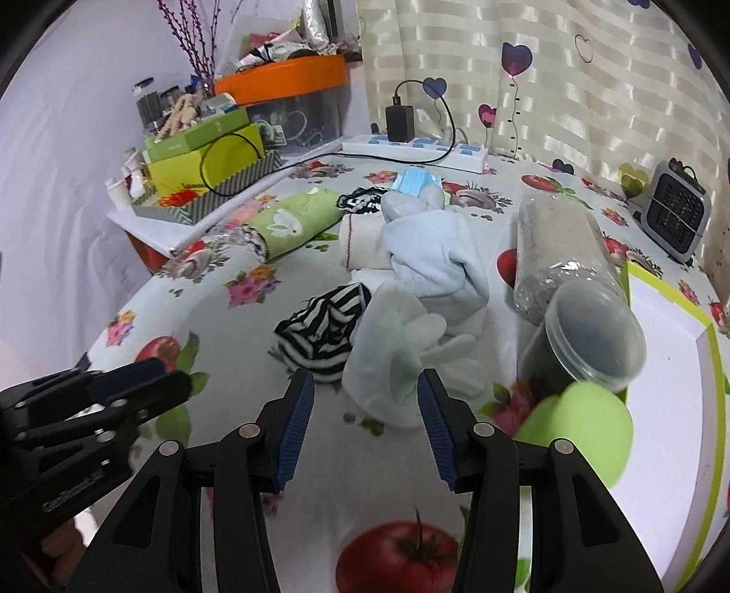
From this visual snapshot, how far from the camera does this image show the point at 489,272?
0.227 meters

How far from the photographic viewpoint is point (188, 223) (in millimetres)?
367

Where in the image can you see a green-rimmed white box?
[675, 365]

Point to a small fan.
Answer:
[675,215]

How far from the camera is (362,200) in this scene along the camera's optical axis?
0.251m

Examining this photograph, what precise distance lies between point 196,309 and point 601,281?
0.326 m

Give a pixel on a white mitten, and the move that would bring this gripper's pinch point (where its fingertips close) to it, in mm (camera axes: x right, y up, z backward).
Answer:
(393, 361), offset (13, 11, 2)

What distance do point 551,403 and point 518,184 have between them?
37.5 centimetres

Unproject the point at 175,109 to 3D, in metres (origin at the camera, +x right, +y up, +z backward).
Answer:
(-0.552, 0.580, -0.530)

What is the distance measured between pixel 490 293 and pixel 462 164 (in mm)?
278

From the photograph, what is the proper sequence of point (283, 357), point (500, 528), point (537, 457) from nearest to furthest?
point (500, 528)
point (537, 457)
point (283, 357)

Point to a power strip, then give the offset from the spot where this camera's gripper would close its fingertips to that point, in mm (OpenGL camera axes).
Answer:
[411, 148], offset (78, 296, -278)

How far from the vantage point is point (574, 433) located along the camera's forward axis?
79 mm

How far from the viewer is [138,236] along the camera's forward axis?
0.421 metres

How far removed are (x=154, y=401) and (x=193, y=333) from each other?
126 millimetres

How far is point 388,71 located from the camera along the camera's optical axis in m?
0.425

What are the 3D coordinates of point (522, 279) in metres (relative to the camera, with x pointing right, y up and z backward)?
(0.109, 0.018, -0.171)

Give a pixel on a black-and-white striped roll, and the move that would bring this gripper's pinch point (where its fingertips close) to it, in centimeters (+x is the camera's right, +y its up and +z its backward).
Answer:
(320, 338), offset (-2.7, 1.7, -4.0)

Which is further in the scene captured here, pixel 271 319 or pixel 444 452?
pixel 271 319

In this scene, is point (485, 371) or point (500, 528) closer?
point (500, 528)

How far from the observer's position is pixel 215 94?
45.5cm

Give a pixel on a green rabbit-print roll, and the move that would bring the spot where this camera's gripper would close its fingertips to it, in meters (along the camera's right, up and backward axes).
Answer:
[288,224], offset (-0.075, 0.117, -0.133)

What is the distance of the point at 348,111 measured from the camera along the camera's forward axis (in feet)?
1.824
